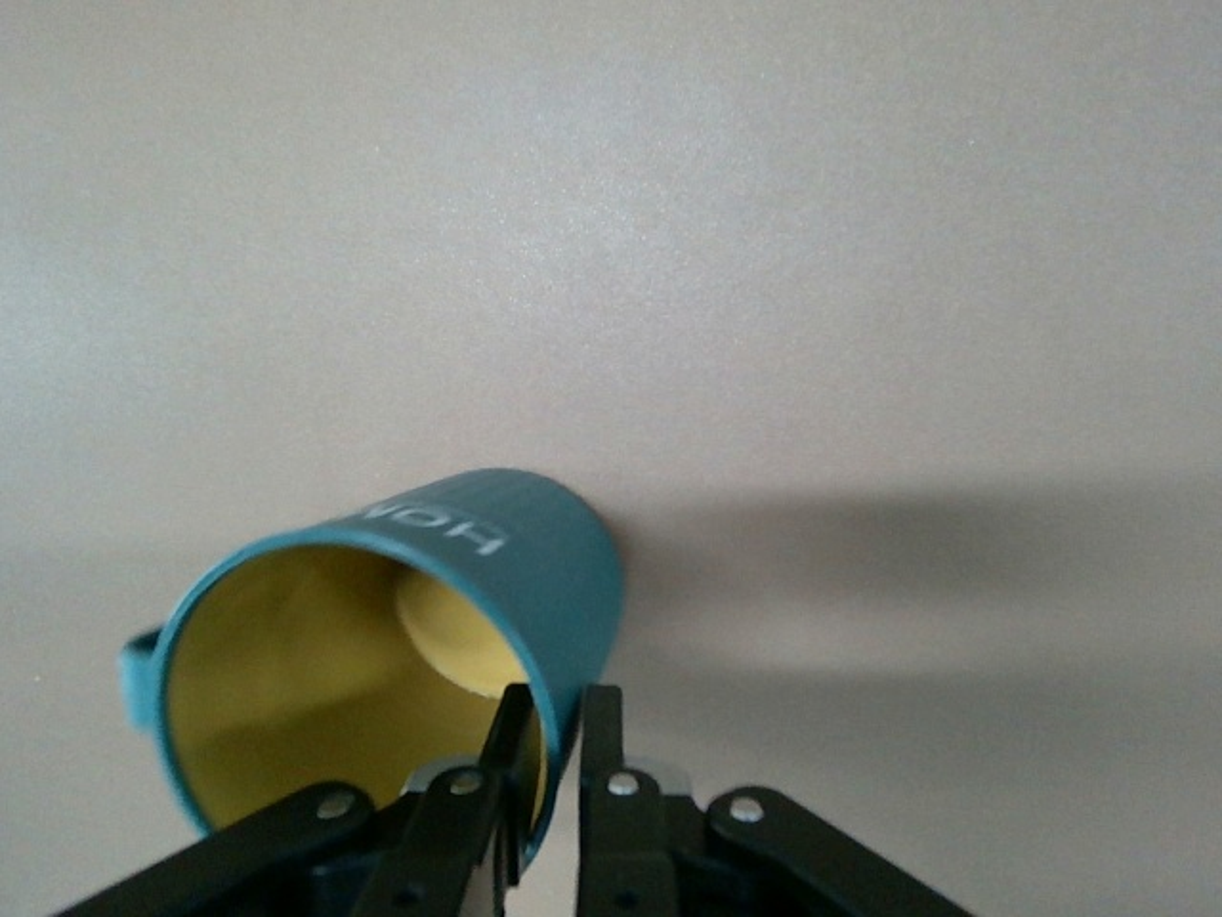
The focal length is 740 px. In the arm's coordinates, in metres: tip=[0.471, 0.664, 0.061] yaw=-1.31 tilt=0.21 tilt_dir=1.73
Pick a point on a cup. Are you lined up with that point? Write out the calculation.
Cup: at (413, 619)
Spot straight below the gripper: (622, 635)
Error right in the image ≈ -0.066 m
Error up in the image ≈ 0.003 m
Image right, in the arm's axes = (cos(yaw), sin(yaw)) = (cos(-1.31), sin(-1.31)) = (0.258, -0.966)
Image up, in the arm's axes = (-sin(yaw), cos(yaw)) = (0.966, 0.258)
Move = error right × image right + error up × image up = -0.066 × (0.258, -0.966) + 0.003 × (0.966, 0.258) = (-0.014, 0.065) m
Target = tip + move = (0.471, 0.664) + (-0.014, 0.065) = (0.457, 0.729) m
Distance to move = √((-0.014)² + 0.065²) = 0.066 m
Lined up (within 0.02 m)? 0.066 ≥ 0.02, so no
